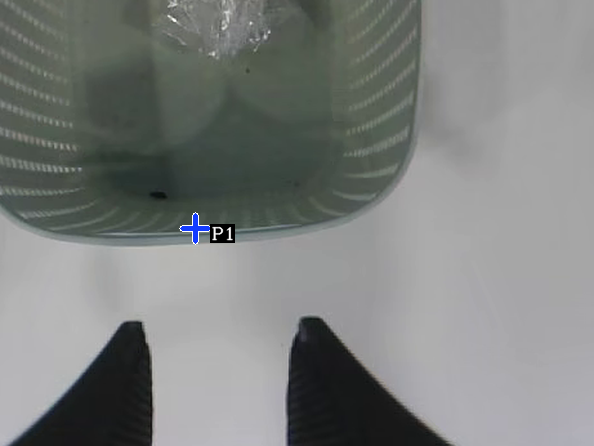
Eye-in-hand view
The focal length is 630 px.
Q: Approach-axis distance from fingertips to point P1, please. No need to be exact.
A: 9 cm
